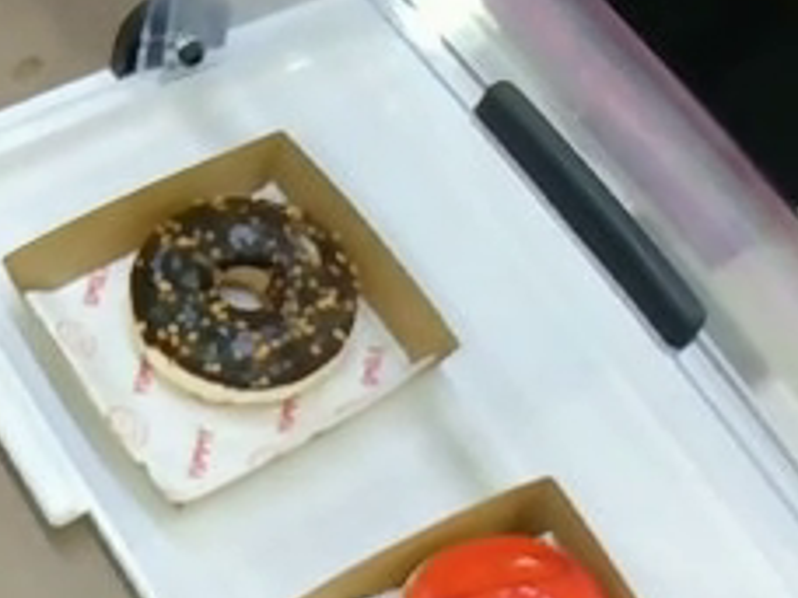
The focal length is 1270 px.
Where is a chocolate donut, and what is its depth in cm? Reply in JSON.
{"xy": [246, 292], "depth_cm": 50.9}
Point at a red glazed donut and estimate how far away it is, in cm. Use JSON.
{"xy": [488, 592], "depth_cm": 45.7}
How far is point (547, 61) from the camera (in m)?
0.39
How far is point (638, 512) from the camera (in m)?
0.52
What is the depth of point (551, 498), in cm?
48.4
